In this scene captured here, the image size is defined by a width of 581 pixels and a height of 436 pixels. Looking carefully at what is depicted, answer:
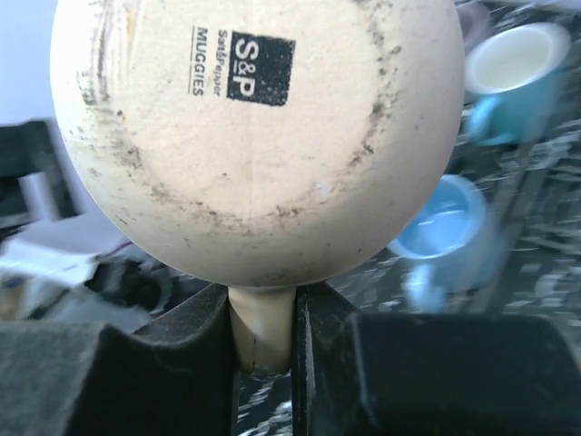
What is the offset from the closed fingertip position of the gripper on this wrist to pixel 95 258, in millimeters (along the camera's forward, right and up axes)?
(452, -323, -46)

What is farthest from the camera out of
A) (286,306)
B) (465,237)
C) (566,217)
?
(566,217)

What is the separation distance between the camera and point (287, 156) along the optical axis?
6.8 centimetres

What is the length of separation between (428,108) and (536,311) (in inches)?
13.42

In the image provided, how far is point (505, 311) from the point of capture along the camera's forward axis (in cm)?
34.3

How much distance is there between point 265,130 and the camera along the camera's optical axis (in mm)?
67

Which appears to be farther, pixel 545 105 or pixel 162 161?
pixel 545 105

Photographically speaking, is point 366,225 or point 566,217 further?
point 566,217

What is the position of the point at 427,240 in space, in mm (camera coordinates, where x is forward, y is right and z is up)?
(382, 146, -20)

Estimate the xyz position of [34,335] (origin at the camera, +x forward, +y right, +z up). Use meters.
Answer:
(0.032, -0.023, -0.010)

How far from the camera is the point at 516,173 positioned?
15.66 inches

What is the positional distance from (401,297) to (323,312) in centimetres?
35.7

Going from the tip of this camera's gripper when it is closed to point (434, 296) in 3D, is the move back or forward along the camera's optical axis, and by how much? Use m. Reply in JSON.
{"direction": "forward", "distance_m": 0.203}

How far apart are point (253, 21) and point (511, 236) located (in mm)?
391

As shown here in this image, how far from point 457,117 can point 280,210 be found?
46mm

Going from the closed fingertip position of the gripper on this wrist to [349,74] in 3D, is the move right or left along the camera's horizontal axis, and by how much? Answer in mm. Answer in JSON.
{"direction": "right", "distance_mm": 19}

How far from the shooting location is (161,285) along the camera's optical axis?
665mm

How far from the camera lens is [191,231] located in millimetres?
73

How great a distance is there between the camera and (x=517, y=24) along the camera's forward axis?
47.7 cm

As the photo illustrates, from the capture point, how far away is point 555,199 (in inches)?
14.20

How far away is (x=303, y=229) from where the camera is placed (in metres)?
0.07

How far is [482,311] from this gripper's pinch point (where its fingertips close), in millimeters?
296

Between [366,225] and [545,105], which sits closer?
[366,225]

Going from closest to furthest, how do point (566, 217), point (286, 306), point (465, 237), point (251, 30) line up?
point (251, 30)
point (286, 306)
point (465, 237)
point (566, 217)

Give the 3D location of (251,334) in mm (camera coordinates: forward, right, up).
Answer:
(95, -11, -30)

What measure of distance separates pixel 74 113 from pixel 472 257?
13.24 inches

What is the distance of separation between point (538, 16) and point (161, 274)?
2.403 feet
